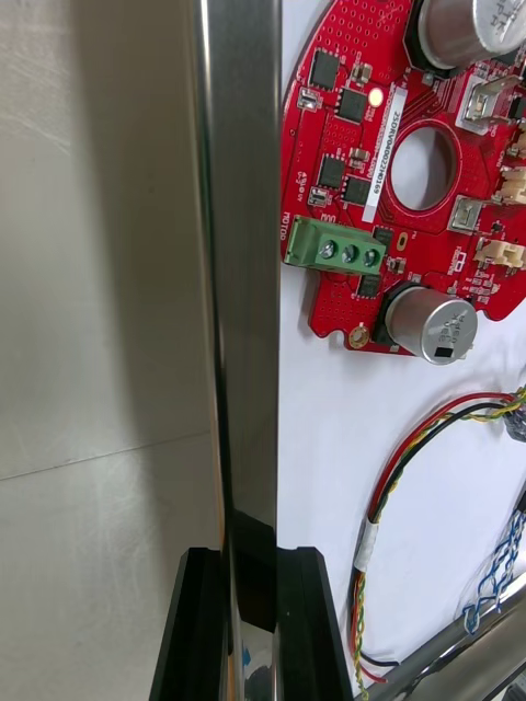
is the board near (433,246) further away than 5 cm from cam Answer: yes
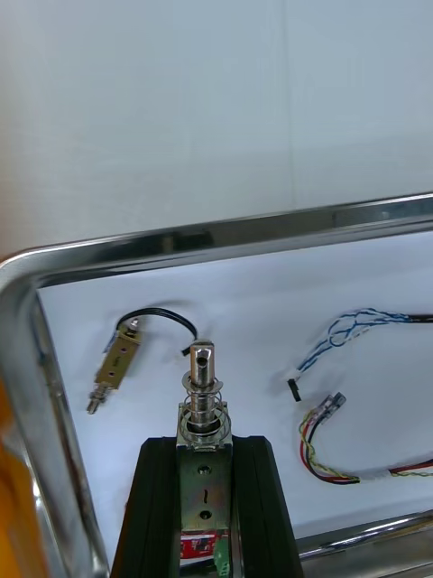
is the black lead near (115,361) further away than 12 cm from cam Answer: yes
